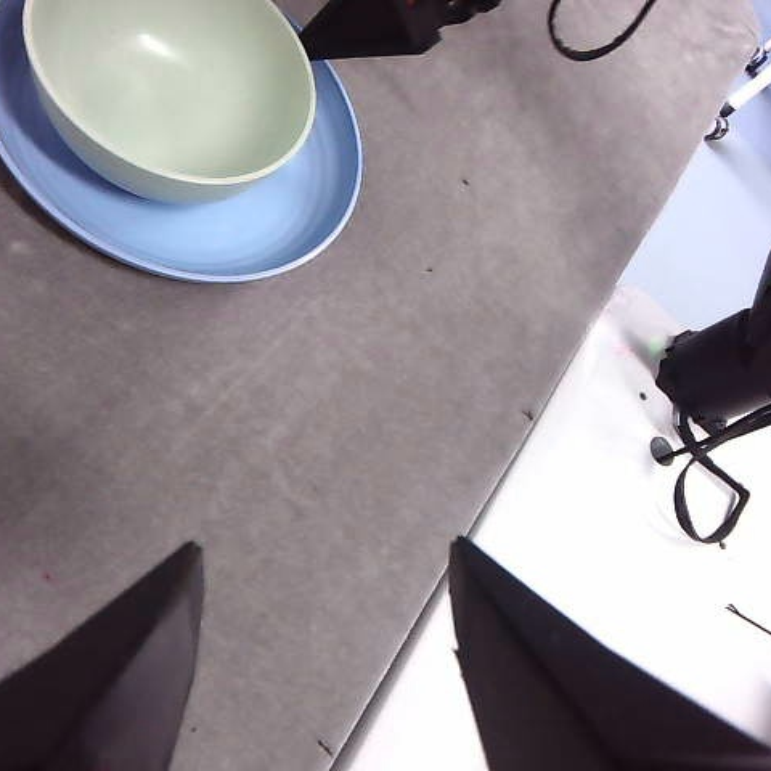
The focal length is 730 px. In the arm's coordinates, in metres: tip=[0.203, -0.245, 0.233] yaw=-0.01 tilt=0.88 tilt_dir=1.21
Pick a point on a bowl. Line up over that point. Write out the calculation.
Bowl: at (169, 89)
Going straight down, the gripper lands at: (139, 670)
Gap right in the picture: about -0.018 m (measured in the arm's xy plane; from this camera angle, the point appears right of the landing spot)
Gap up in the picture: about 0.299 m
Picture right, in the arm's axes = (cos(yaw), sin(yaw)) = (cos(-0.01), sin(-0.01)) = (1.000, -0.010)
Picture up, in the arm's axes = (-sin(yaw), cos(yaw)) = (0.010, 1.000)
Move = gap right * picture right + gap up * picture up = -0.018 * (1.000, -0.010) + 0.299 * (0.010, 1.000) = (-0.015, 0.299) m
Goal = tip + move = (0.203, -0.245) + (-0.015, 0.299) = (0.188, 0.054) m
Length of the move = sqrt((-0.015)^2 + 0.299^2) = 0.299 m
Lined up already (within 0.02 m)? 0.299 >= 0.02, so no
